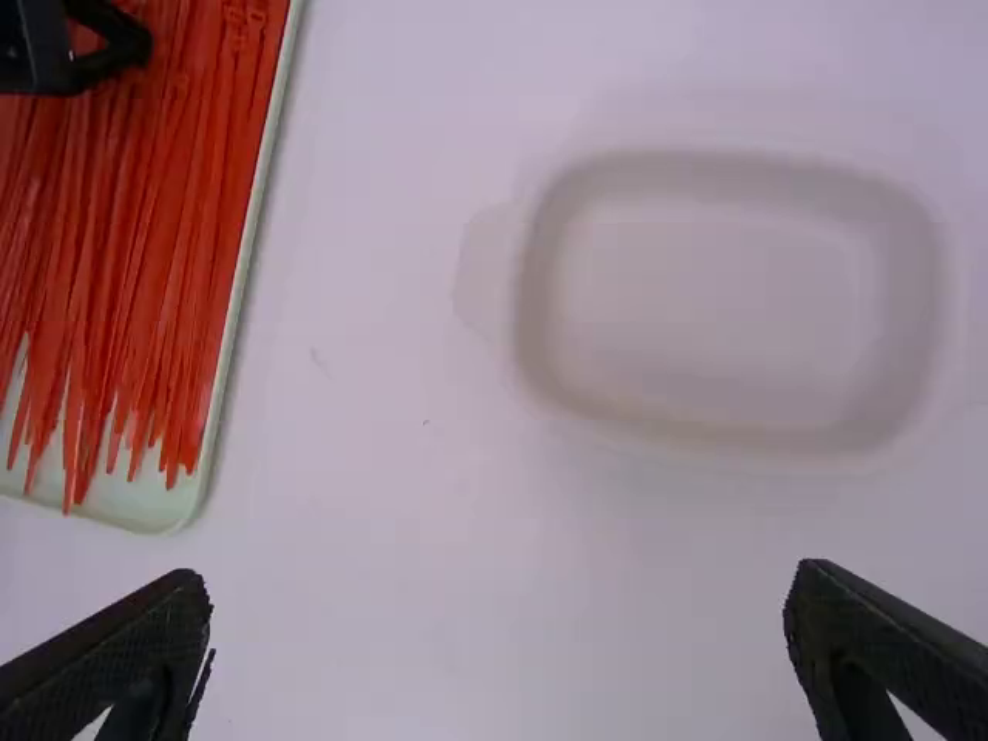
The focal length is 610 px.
the white dish located at column 726, row 301 lateral side relative to the gripper - Right.
approach-axis distance from fingertips to the white dish located at column 726, row 301 - 22.0 centimetres.
